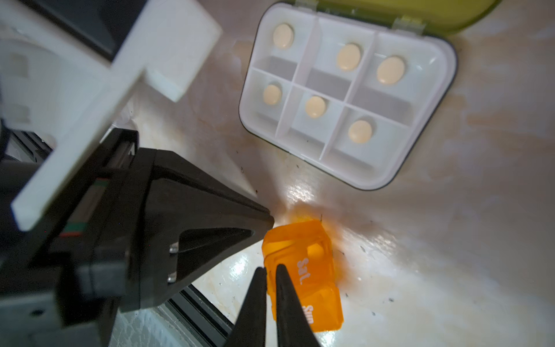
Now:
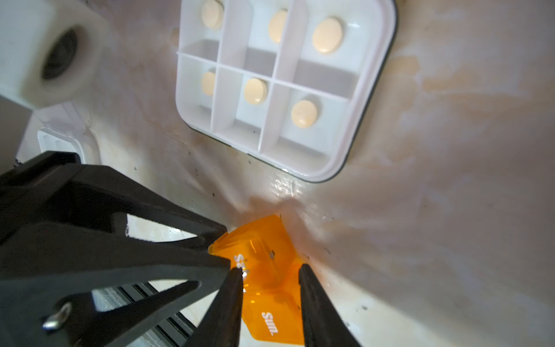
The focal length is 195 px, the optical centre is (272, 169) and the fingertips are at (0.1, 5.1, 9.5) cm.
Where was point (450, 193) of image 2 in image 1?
[479, 209]
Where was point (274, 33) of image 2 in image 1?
[342, 62]
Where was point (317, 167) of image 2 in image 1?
[367, 177]
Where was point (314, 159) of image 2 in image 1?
[364, 170]
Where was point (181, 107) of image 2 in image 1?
[243, 112]
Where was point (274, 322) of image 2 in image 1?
[312, 314]
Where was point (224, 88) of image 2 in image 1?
[291, 102]
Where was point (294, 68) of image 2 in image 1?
[355, 92]
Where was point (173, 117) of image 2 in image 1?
[224, 118]
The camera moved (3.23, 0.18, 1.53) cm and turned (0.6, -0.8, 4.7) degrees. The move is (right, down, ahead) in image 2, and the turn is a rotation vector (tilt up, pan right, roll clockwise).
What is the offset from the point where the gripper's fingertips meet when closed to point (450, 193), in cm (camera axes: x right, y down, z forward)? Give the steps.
Match in image 1: (479, 209)
Lens distortion: small
With the camera's turn undone = (479, 209) rotated by (-0.6, 0.8, -4.7) degrees = (488, 194)
Parallax in x = 488 - 450 = 38 px
Pixels from centre = 488 - 272 = 216 px
Depth = (focal length × move right - pixels from centre × move ahead) / parallax = (195 × 3.23 - 216 × 1.53) / 38 = (629.85 - 330.48) / 38 = 299.37 / 38 = 7.9 cm
Right of the camera = (x - centre x) × depth / focal length = (450 - 272) × 7.9 / 195 = 7.2 cm
Down from the camera = (y - centre y) × depth / focal length = (193 - 169) × 7.9 / 195 = 1.0 cm
Offset = (right, down, depth) - fingertips = (7.2, 1.0, 7.9) - (0.1, 5.1, 9.5) = (7.1, -4.1, -1.6) cm
Between the fingers? no
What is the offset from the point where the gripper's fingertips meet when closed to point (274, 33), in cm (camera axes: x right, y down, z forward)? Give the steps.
Match in image 1: (342, 62)
Lens distortion: small
With the camera's turn undone = (342, 62) rotated by (-0.6, 0.8, -4.7) degrees = (336, 59)
Parallax in x = 336 - 274 = 62 px
Pixels from centre = 336 - 272 = 64 px
Depth = (focal length × move right - pixels from centre × move ahead) / parallax = (195 × 3.23 - 64 × 1.53) / 62 = (629.85 - 97.92) / 62 = 531.93 / 62 = 8.6 cm
Right of the camera ≈ 0.1 cm
Down from the camera ≈ -5.6 cm
Offset = (right, down, depth) - fingertips = (0.1, -5.6, 8.6) - (0.1, 5.1, 9.5) = (0.0, -10.7, -0.9) cm
Between the fingers? no
